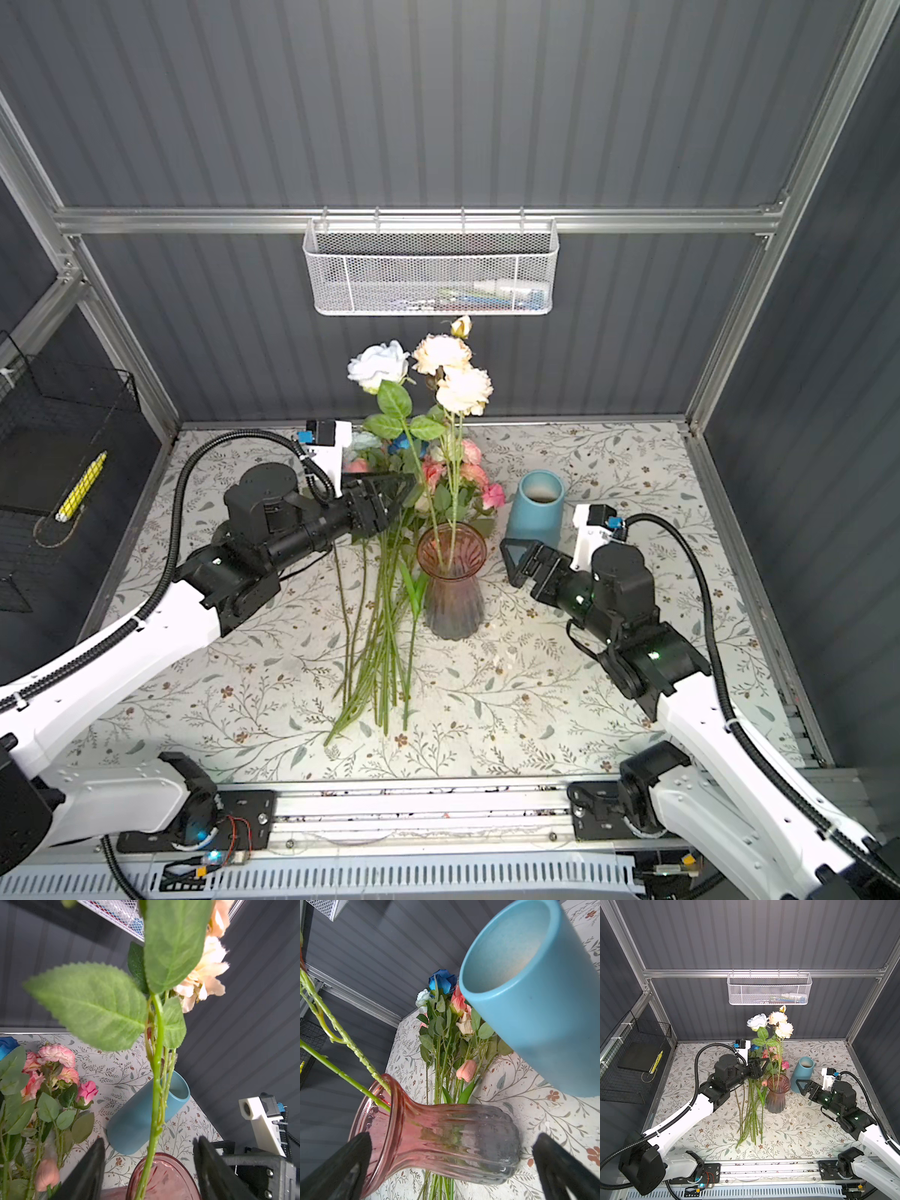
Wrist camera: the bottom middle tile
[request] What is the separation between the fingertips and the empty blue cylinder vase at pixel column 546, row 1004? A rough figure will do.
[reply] Measured at the fingertips, my distance to the empty blue cylinder vase at pixel column 546, row 1004 is 4 in.
